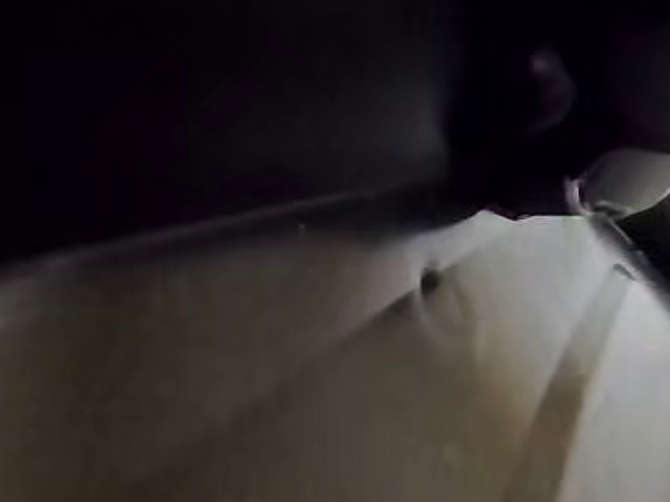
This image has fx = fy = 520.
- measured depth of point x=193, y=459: 7.7 cm
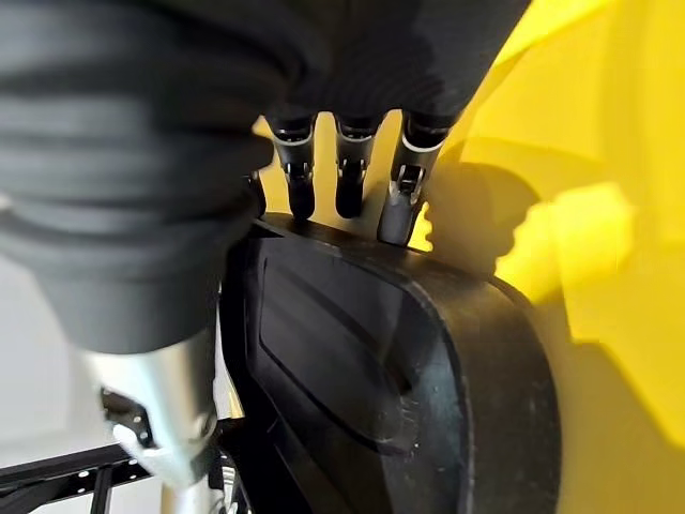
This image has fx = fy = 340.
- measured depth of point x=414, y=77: 7.4 cm
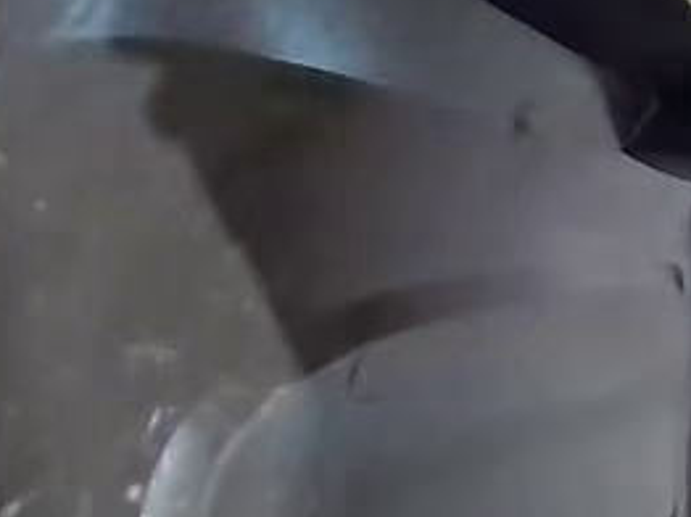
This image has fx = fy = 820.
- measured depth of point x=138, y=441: 9.6 cm
